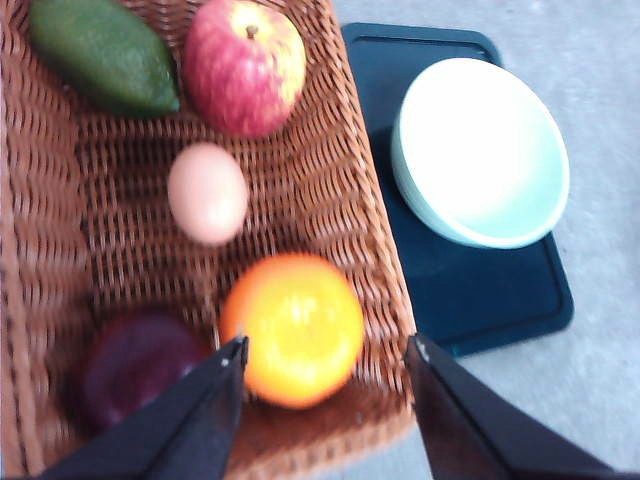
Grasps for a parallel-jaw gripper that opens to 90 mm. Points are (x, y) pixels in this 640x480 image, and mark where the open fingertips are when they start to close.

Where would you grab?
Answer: [[468, 179], [547, 243]]

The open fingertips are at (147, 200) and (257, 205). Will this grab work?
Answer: Yes

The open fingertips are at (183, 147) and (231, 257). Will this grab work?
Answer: Yes

